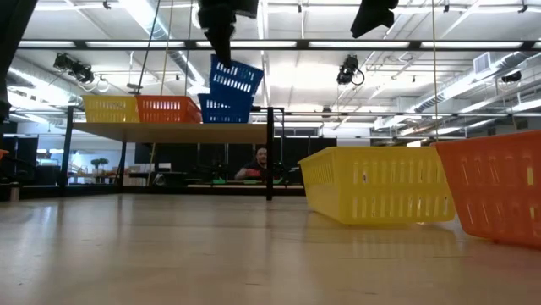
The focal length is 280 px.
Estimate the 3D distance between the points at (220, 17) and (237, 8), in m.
0.080
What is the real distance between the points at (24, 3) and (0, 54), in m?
0.084
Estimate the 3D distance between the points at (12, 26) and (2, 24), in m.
0.012
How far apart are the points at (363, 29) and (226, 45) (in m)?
0.290
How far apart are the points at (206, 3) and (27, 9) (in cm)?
27.1
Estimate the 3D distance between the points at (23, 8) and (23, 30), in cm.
3.1
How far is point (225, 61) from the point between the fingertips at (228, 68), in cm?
1.7
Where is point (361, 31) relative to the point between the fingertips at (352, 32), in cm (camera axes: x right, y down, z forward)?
1.9, -0.4, 0.4
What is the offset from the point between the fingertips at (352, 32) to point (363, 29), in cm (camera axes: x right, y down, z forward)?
2.4, -0.9, 0.3
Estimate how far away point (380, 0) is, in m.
0.520
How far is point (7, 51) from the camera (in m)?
0.405
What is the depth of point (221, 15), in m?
0.447
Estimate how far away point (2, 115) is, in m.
0.410
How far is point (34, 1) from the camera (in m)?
0.426
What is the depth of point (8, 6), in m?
0.393
